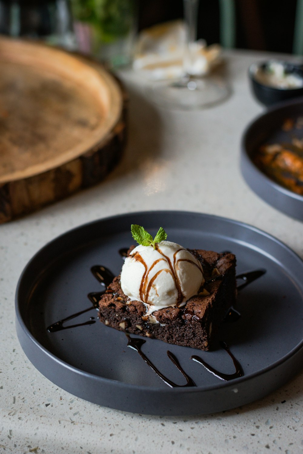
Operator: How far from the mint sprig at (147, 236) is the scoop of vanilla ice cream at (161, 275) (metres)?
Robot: 0.035 m
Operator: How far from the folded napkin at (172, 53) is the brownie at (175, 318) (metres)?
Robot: 0.521 m
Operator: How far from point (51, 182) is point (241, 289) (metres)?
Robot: 0.216 m
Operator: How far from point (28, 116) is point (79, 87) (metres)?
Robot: 0.092 m
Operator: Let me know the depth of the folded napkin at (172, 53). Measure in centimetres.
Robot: 93.7 cm
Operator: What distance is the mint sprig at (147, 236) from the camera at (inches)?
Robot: 20.7 in
